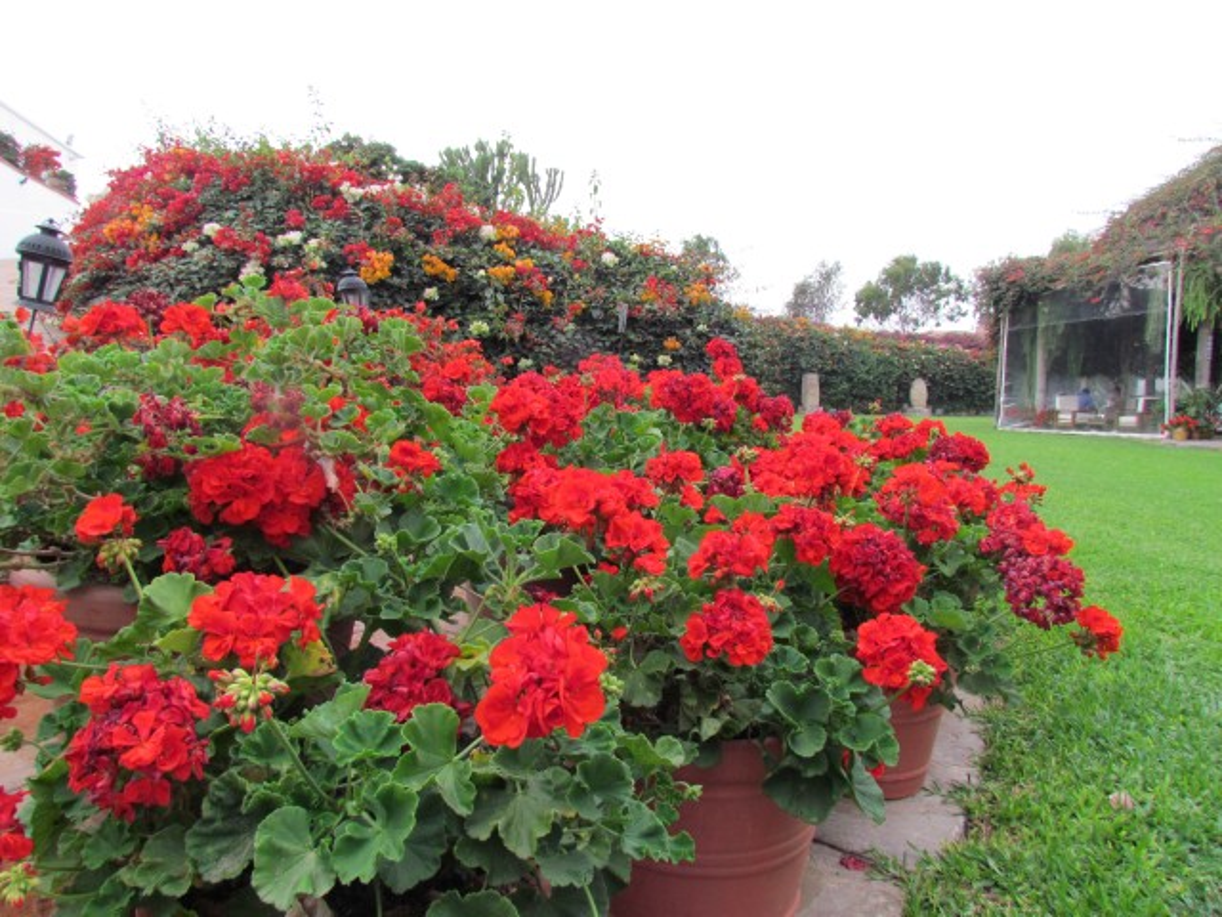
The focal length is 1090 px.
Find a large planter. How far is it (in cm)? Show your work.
Location: (911, 749)
Endpoints: (898, 797), (927, 703)
Span in pixels = √((927 − 898)² + (797 − 703)²) = 98 px
Actual span ≈ 22.0 cm
Depth = focal length × actual span / span in pixels = 1090 × 22.0 / 98 = 244.7 cm
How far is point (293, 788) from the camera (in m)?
1.786
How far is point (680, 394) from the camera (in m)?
2.635
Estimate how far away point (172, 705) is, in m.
1.730
